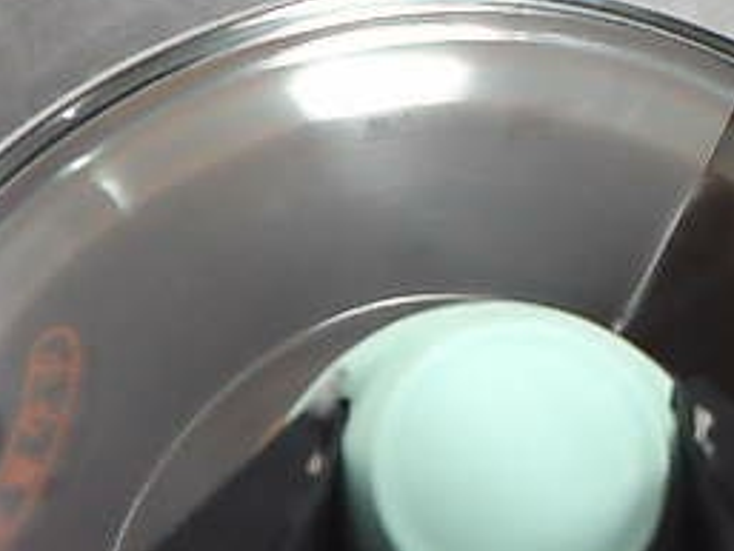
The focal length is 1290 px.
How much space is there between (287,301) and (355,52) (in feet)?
0.11

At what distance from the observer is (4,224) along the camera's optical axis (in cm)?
17.0

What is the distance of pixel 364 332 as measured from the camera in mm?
176

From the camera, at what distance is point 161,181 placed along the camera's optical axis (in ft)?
0.57

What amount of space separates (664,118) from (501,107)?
22 mm

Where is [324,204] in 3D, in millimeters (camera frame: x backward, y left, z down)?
(-177, 6, -10)

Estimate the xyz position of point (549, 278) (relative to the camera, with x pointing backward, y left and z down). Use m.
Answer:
(-0.176, -0.025, 0.001)

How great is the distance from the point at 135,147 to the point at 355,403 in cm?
7.0

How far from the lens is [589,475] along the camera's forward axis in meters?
0.11

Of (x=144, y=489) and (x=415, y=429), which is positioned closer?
(x=415, y=429)

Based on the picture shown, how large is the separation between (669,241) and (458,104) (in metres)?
0.03

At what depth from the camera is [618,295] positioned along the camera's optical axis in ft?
0.57

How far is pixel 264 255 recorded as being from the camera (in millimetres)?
176

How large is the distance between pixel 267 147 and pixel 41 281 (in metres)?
0.03

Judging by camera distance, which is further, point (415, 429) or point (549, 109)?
point (549, 109)

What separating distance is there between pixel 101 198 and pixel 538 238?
0.189 ft

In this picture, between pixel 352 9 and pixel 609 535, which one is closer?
pixel 609 535

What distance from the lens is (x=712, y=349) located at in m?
0.17

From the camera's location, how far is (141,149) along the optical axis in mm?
175

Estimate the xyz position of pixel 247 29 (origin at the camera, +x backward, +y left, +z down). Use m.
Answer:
(-0.177, 0.016, -0.033)

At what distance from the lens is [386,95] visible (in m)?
0.18
